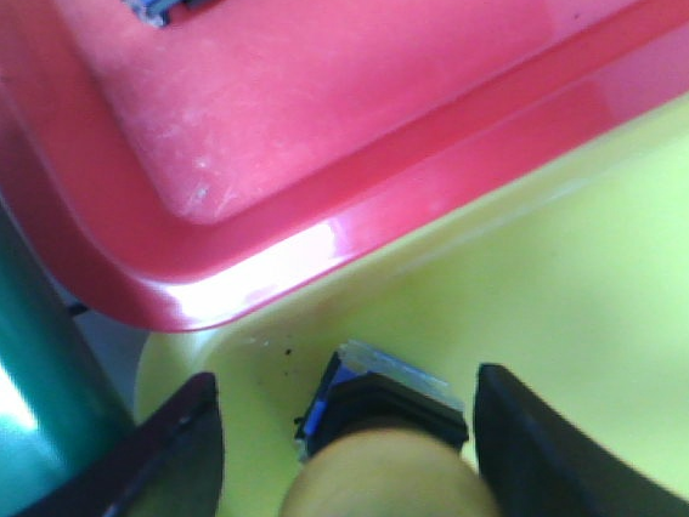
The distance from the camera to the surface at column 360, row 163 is 154 millimetres.
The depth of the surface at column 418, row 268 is 167 millimetres.
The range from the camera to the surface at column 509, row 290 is 169 millimetres.
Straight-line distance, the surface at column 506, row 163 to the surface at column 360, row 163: 38 millimetres.
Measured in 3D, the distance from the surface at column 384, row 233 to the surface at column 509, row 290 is 52 millimetres.
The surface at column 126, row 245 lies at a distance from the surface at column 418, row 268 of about 77 millimetres.
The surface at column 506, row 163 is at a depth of 134 millimetres.
